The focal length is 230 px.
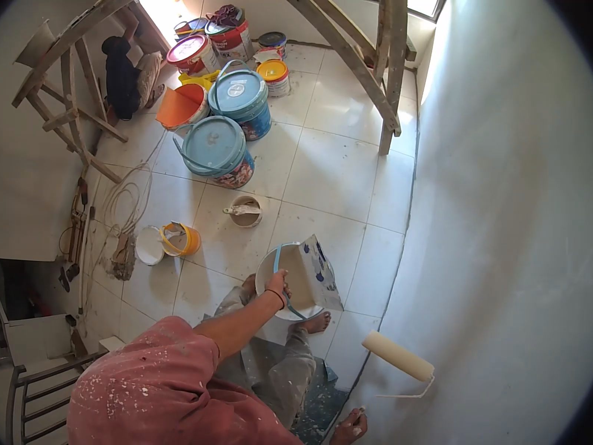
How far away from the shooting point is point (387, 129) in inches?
42.01

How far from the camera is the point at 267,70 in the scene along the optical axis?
49.56 inches

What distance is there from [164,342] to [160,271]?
1.35 meters

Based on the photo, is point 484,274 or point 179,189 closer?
point 484,274

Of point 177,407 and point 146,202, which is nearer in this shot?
point 177,407

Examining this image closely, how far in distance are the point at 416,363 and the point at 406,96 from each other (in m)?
1.80

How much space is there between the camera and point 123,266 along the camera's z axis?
4.469 feet

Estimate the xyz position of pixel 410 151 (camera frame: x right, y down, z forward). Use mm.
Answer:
(783, -487, 1370)

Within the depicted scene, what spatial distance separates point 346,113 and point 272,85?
53.0 centimetres

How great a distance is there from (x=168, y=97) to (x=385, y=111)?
1.19 metres

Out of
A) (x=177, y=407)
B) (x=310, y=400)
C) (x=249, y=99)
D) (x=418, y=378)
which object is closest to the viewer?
(x=177, y=407)

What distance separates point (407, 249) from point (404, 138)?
84.4cm

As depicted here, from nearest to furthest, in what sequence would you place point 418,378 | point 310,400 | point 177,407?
point 177,407 → point 418,378 → point 310,400

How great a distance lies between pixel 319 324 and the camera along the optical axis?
1183 millimetres

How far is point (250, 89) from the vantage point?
104.0 cm

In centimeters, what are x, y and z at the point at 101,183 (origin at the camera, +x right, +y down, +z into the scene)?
(-181.1, -38.4, 153.1)

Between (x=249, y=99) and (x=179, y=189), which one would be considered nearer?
(x=249, y=99)

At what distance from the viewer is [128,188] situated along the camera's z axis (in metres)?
1.48

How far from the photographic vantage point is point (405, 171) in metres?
1.33

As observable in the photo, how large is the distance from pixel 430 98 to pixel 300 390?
168.6 cm

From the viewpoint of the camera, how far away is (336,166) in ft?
4.38

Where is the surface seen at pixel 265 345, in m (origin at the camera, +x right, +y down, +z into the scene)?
(-0.186, 0.769, 1.271)

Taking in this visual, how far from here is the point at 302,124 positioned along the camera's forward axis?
1.39 metres
